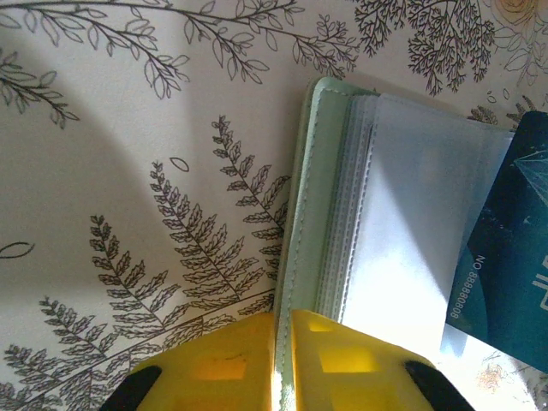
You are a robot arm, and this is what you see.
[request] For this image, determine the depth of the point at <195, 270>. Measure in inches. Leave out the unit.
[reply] 3.5
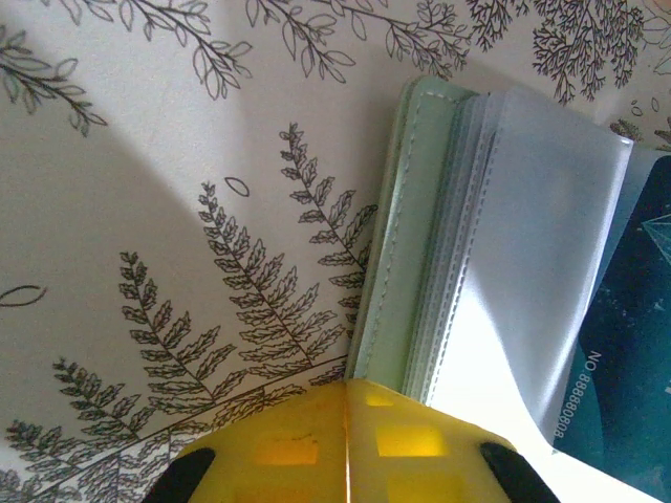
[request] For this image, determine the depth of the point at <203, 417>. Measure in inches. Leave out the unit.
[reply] 3.2
